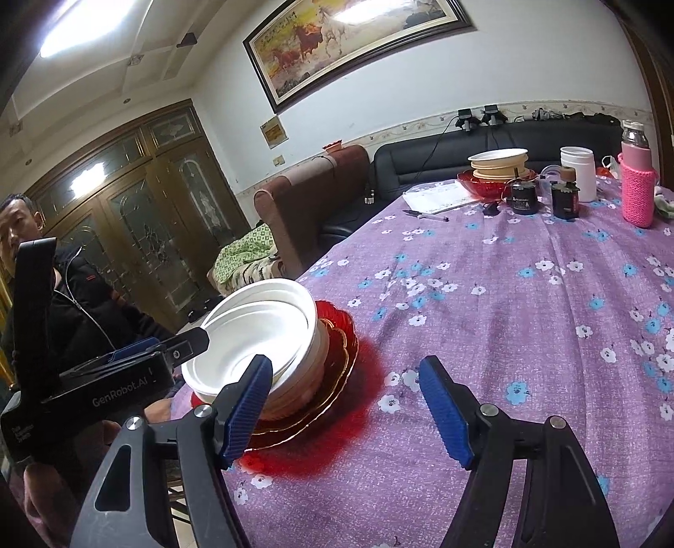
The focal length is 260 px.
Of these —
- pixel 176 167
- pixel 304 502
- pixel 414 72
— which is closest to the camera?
pixel 304 502

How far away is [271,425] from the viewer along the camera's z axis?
199 mm

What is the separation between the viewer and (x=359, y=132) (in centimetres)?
177.5

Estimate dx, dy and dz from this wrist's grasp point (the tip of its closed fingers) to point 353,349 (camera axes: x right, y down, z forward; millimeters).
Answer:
(8, 17, 101)

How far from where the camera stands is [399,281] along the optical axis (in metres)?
0.36

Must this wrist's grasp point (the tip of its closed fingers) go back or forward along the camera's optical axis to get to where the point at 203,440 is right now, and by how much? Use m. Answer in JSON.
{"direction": "back", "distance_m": 0.068}

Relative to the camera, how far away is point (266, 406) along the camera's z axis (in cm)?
18.5

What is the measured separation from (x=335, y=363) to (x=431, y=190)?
24.07 inches

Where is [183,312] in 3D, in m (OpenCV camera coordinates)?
(-1.939, 0.269, 2.718)

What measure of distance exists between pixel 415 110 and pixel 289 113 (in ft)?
3.91

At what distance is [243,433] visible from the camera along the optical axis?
7.9 centimetres

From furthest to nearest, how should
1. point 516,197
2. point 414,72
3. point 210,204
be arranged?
point 210,204, point 414,72, point 516,197

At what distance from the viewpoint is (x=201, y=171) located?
270.1 centimetres

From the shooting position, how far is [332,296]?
0.40m

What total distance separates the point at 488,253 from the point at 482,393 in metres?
0.23

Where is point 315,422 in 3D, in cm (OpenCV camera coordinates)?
(-2.6, 12.2, 21.8)

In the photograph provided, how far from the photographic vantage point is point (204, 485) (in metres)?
0.04

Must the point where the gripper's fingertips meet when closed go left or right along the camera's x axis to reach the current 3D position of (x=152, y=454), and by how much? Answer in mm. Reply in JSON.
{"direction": "left", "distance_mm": 64}

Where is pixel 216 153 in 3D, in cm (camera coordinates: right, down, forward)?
(-169.5, -183.2, 282.7)

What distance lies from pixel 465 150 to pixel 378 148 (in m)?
0.67

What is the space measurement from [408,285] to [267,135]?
8.637 feet

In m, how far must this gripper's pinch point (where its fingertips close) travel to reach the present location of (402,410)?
0.11

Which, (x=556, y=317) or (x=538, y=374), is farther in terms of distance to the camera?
(x=556, y=317)

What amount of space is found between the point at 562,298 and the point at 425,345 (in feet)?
0.57

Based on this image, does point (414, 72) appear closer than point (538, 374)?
No

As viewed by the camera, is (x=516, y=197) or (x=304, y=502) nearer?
(x=304, y=502)

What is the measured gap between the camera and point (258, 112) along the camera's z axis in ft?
6.91
